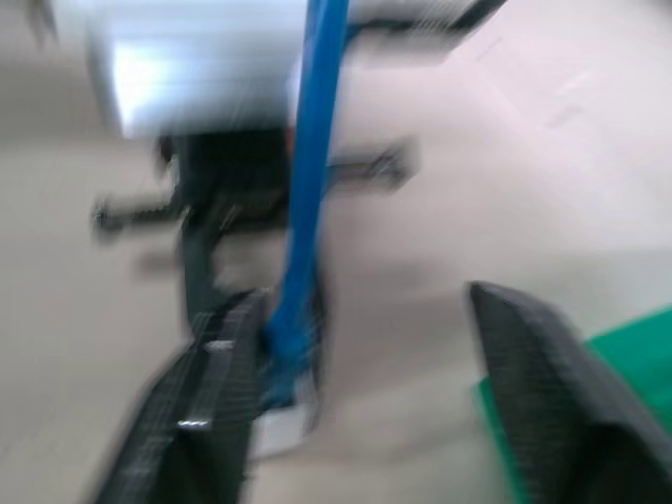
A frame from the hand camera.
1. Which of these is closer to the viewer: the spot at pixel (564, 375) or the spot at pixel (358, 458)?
the spot at pixel (564, 375)
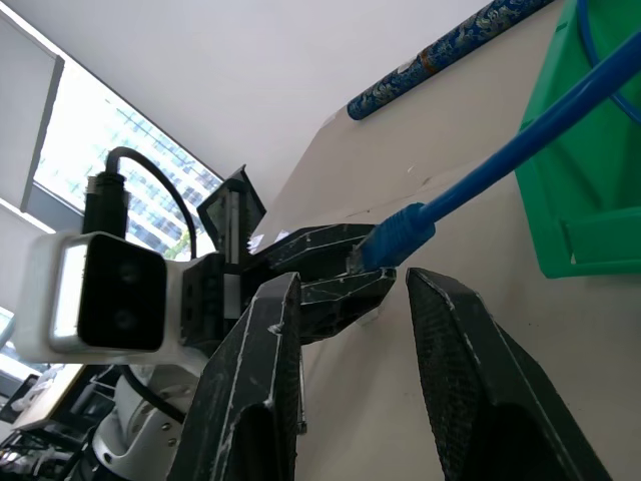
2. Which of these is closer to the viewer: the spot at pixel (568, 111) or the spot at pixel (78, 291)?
the spot at pixel (568, 111)
